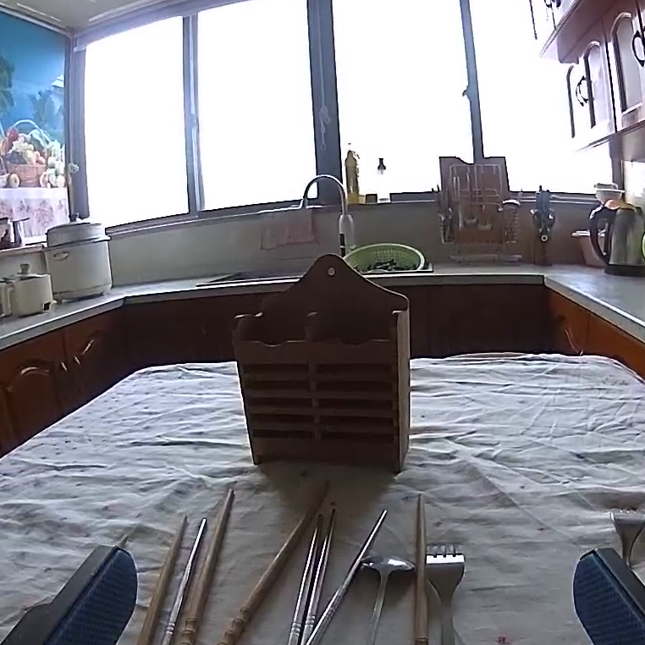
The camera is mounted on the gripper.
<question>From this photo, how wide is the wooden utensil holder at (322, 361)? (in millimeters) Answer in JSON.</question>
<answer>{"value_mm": 151}</answer>
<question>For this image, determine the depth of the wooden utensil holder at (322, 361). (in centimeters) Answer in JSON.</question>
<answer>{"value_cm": 43.9}</answer>
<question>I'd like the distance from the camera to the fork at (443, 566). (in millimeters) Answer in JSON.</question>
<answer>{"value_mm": 298}</answer>
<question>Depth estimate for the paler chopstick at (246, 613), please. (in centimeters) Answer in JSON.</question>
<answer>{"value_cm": 28.0}</answer>
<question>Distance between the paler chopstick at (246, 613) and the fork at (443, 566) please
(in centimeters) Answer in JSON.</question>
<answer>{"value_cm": 12.0}</answer>
